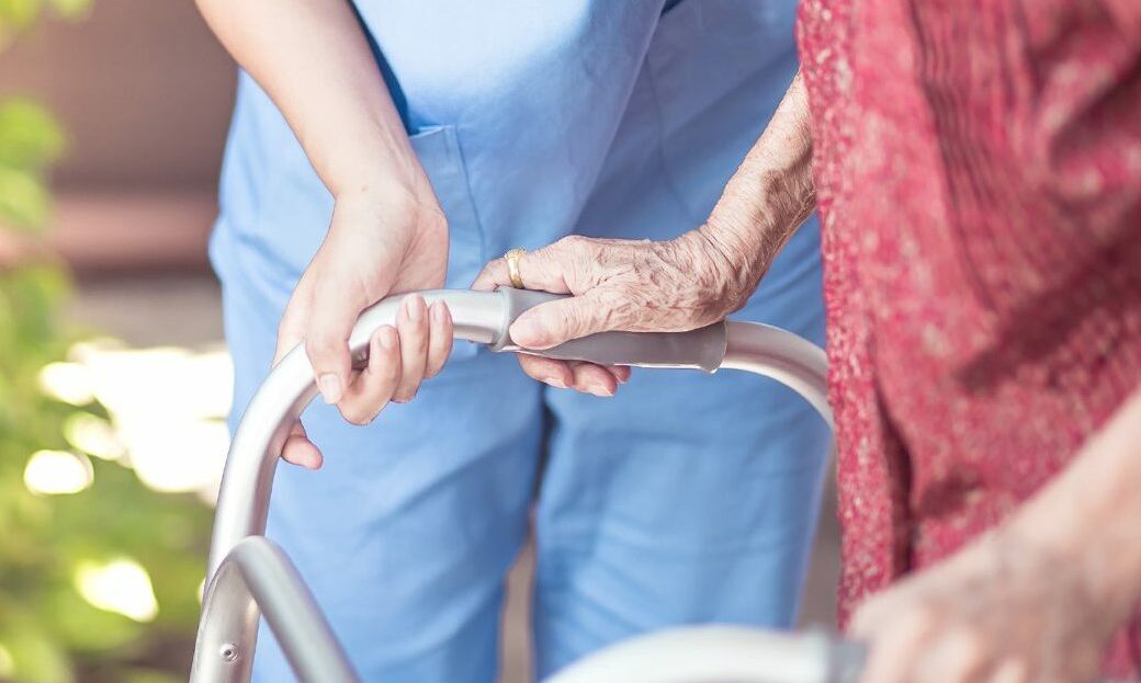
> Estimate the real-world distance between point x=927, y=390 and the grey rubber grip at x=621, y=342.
about 22.3 centimeters
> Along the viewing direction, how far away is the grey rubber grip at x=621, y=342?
about 112.9 centimeters
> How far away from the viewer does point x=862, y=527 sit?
about 103.9 centimeters
